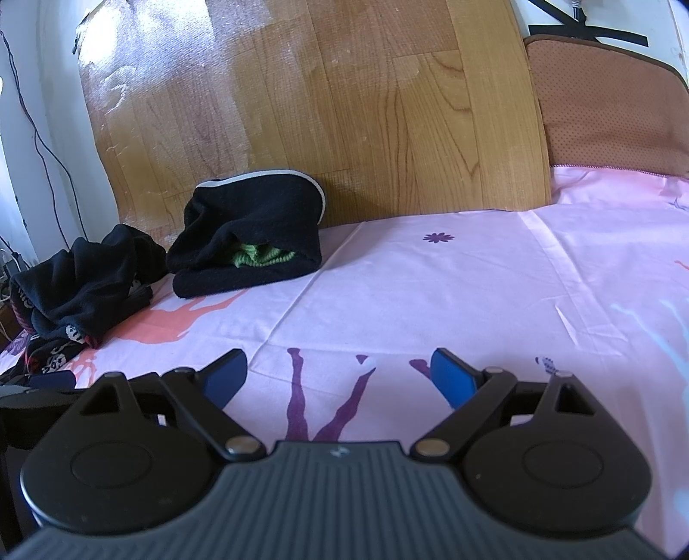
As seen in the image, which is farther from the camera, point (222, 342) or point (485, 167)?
point (485, 167)

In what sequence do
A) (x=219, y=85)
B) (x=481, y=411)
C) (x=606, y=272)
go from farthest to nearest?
(x=219, y=85) → (x=606, y=272) → (x=481, y=411)

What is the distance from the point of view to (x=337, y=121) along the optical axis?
452mm

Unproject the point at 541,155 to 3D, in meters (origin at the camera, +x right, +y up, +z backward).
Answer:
(0.288, 0.213, -0.382)

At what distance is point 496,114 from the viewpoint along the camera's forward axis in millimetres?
379

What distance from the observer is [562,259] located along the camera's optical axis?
0.28 meters

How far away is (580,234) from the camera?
0.30 m

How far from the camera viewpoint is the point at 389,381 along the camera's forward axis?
0.648 feet

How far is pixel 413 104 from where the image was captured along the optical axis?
41.0 cm

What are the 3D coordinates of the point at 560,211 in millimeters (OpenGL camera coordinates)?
(303, 124, -378)

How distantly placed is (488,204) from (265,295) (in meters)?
0.35

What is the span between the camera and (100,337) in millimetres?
321

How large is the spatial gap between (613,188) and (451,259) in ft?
1.10

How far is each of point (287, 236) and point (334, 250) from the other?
7.8 cm

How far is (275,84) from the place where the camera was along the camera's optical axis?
439 millimetres

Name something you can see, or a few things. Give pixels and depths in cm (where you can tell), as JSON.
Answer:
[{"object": "brown cushion", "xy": [612, 108]}, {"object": "pink bedsheet", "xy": [474, 293], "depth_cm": 26.1}]

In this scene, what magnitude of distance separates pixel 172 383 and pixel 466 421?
0.260 feet
